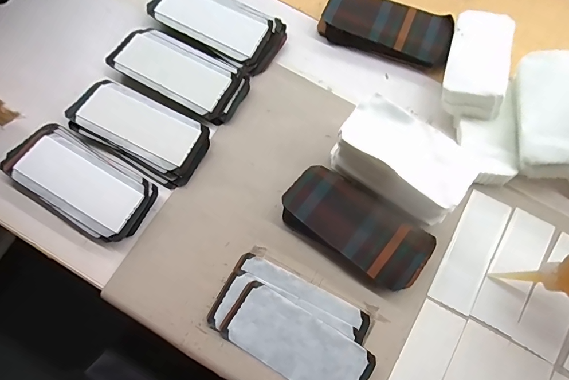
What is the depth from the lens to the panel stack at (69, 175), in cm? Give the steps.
Edge pixels: (16, 146), (139, 227)
Real size across the view ≈ 17.7 cm
Size in the image = √((139 - 16)² + (227 - 146)²) = 147 px
Focal length ≈ 350 px
Depth = focal length × real size / size in the image = 350 × 17.7 / 147 = 42.1 cm
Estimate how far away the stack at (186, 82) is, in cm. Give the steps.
Edge pixels: (124, 38), (241, 103)
Real size across the view ≈ 17.8 cm
Size in the image = √((241 - 124)² + (103 - 38)²) = 134 px
Depth = focal length × real size / size in the image = 350 × 17.8 / 134 = 46.5 cm
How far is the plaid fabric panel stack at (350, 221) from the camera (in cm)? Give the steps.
Edge pixels: (293, 183), (422, 271)
Real size across the view ≈ 18.3 cm
Size in the image = √((422 - 293)² + (271 - 183)²) = 156 px
Depth = focal length × real size / size in the image = 350 × 18.3 / 156 = 41.1 cm
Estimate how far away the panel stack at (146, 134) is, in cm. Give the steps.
Edge pixels: (83, 94), (198, 165)
Real size across the view ≈ 17.0 cm
Size in the image = √((198 - 83)² + (165 - 94)²) = 135 px
Depth = focal length × real size / size in the image = 350 × 17.0 / 135 = 44.1 cm
